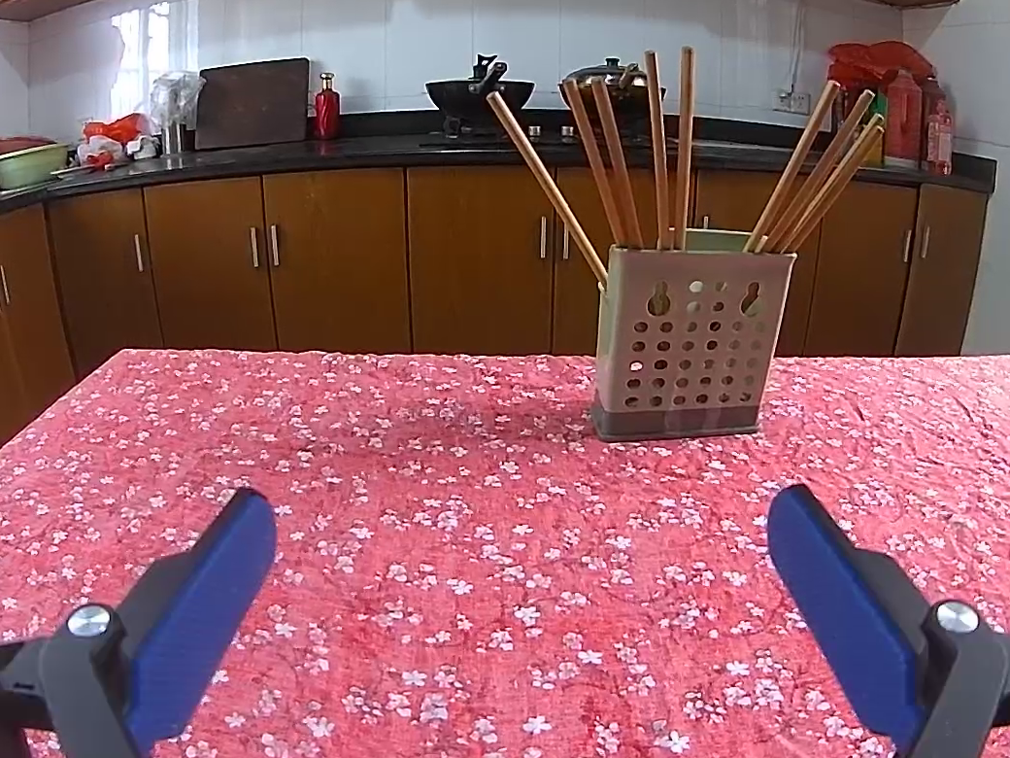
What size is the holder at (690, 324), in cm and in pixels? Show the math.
Actual size ≈ 15.2 cm
Edge pixels: (683, 436), (702, 229)
Size in the image = √((702 − 683)² + (436 − 229)²) = 208 px
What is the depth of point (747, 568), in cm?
28.8
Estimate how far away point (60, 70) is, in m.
1.659
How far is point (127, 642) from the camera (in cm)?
6.1
